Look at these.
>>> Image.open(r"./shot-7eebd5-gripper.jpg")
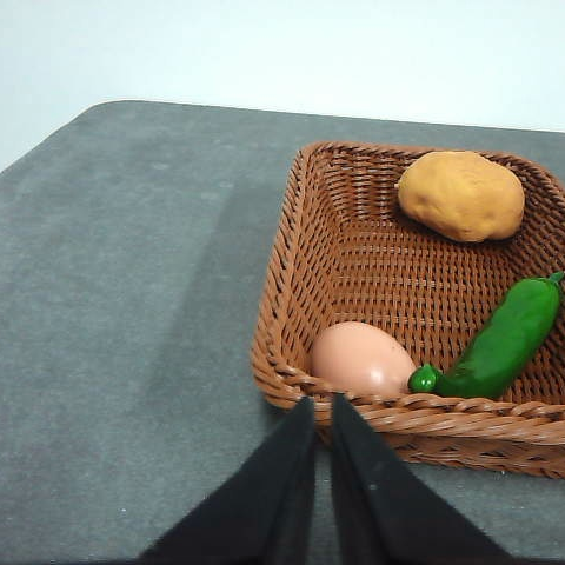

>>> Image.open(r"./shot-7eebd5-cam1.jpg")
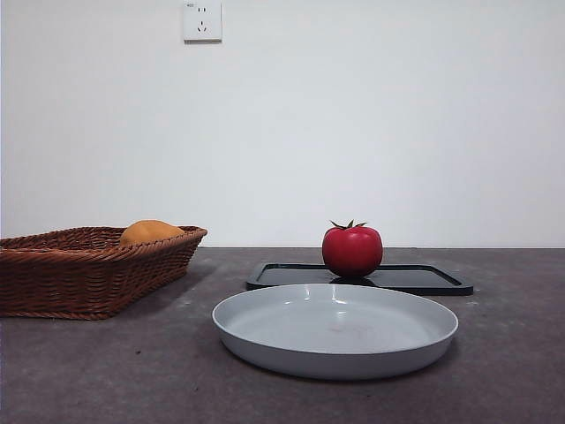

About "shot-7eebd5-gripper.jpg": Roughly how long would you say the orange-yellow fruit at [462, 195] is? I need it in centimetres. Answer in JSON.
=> {"value_cm": 9.3}
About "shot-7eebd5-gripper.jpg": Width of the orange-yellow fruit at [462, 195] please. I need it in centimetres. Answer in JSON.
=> {"value_cm": 6.4}
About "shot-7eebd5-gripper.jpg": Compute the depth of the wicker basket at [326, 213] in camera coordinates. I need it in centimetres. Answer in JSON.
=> {"value_cm": 40.7}
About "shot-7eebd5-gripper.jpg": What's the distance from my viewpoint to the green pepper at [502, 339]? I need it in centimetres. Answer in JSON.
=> {"value_cm": 28.1}
